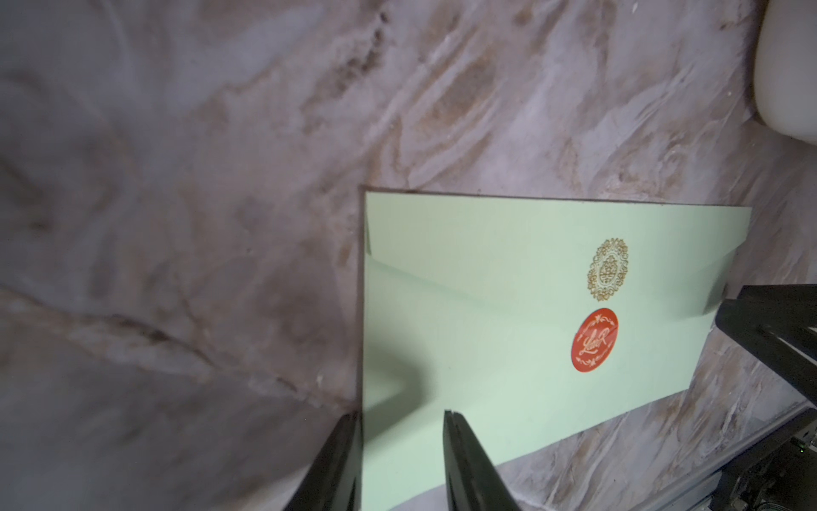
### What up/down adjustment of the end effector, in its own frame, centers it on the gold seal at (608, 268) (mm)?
29 millimetres up.

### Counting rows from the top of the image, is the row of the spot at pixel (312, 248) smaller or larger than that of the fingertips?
Smaller.

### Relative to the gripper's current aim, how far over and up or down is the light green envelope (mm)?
26 millimetres right / 31 millimetres up.

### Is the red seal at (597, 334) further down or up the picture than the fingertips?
Up.

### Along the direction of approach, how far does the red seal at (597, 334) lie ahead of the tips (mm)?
Approximately 44 millimetres.

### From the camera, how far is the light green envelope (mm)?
Approximately 102 millimetres.

